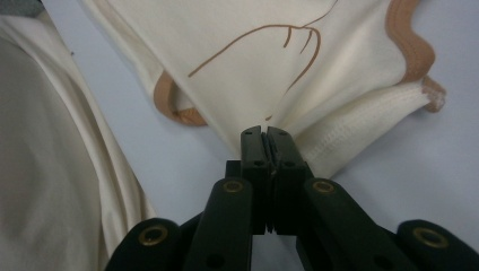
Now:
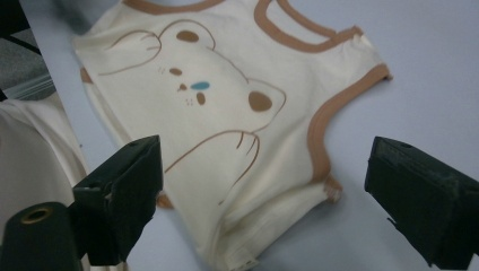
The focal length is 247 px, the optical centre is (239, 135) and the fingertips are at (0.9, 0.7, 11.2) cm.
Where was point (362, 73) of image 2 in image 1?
out of view
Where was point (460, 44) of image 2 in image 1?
out of view
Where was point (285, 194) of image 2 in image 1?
[361, 101]
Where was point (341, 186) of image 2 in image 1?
[444, 89]
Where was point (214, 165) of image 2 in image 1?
[255, 68]
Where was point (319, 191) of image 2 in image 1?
[415, 93]
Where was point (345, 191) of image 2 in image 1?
[449, 95]
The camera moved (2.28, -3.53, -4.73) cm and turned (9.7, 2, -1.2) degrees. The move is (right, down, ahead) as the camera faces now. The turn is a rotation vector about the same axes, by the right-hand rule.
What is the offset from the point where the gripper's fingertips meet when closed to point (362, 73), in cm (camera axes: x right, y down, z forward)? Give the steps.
Same point in image 1: out of view, so can't triangulate
Depth ≈ 22.3 cm
Right of the camera = (x - centre x) × depth / focal length = (362 - 239) × 22.3 / 247 = 11.1 cm
Down from the camera = (y - centre y) × depth / focal length = (73 - 135) × 22.3 / 247 = -5.6 cm
From the fingertips = (right, down, depth) - fingertips = (11.1, -5.6, 22.3) - (0.9, 0.7, 11.2) = (10.2, -6.3, 11.1) cm
Between the fingers? no
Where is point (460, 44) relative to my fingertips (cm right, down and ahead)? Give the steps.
Same point in image 1: out of view, so can't triangulate
Depth ≈ 23.9 cm
Right of the camera ≈ 21.6 cm
Down from the camera ≈ -8.9 cm
From the fingertips = (right, down, depth) - fingertips = (21.6, -8.9, 23.9) - (0.9, 0.7, 11.2) = (20.7, -9.6, 12.7) cm
Between the fingers? no
